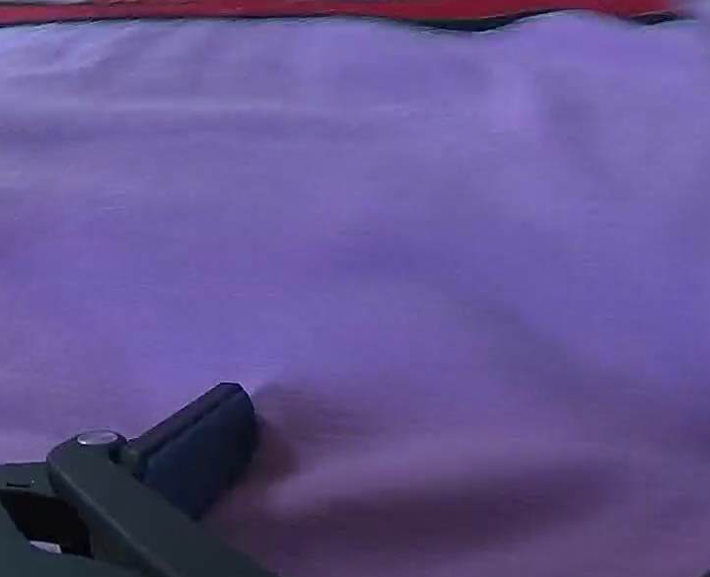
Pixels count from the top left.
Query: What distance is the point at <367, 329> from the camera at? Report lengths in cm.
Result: 16.4cm
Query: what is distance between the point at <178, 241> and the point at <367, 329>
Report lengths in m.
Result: 0.061m
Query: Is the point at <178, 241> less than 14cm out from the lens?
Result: no
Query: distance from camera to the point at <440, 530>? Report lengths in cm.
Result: 12.9cm
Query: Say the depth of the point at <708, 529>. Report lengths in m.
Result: 0.108m
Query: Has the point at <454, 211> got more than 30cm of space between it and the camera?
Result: no
